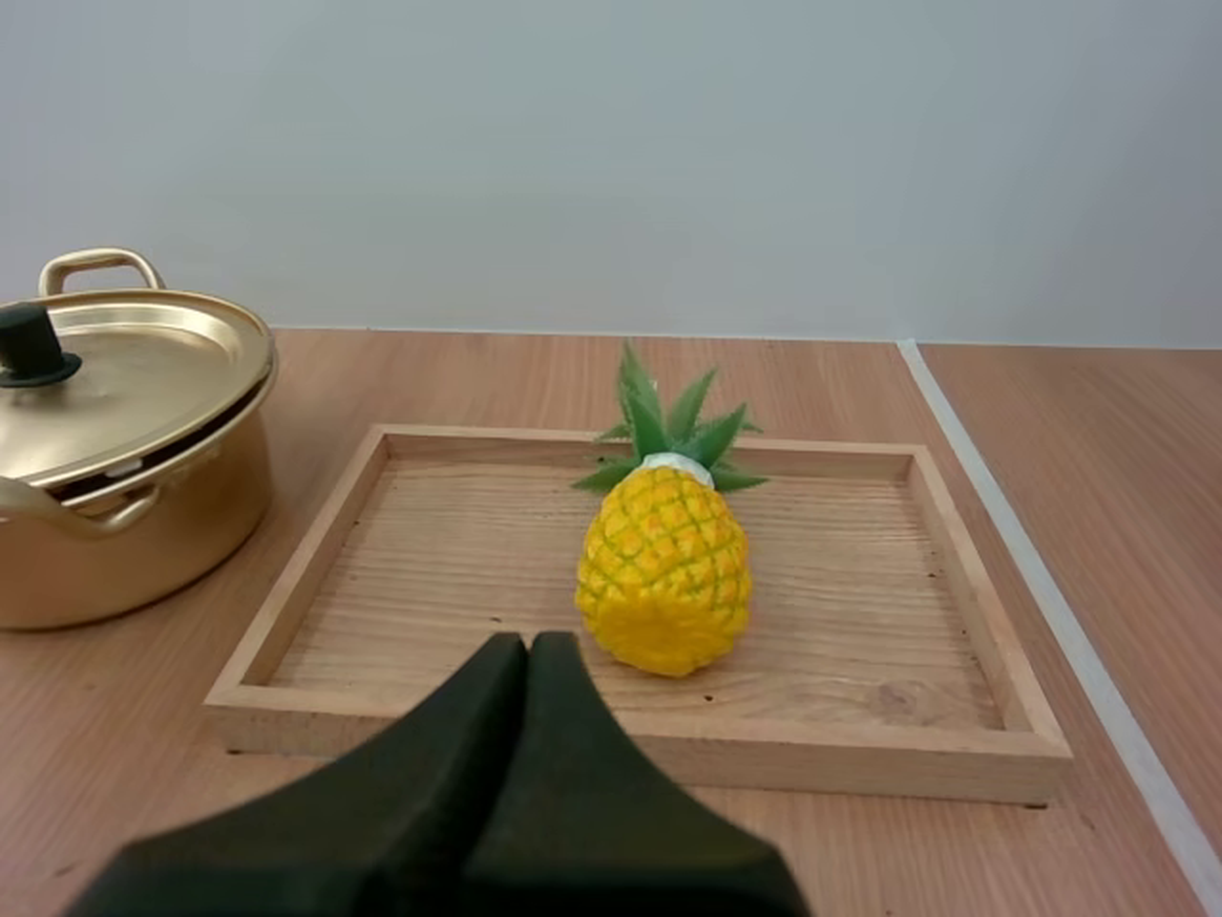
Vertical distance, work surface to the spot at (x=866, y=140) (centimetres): 12.1
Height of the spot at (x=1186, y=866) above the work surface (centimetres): 0.0
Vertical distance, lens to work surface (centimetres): 21.8
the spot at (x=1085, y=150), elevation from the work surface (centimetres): 11.8
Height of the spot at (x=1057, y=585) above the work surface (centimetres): 0.0
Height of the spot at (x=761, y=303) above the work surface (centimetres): 2.3
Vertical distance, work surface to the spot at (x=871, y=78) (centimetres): 15.2
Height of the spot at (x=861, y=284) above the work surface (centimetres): 3.8
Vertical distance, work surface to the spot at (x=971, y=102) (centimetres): 14.1
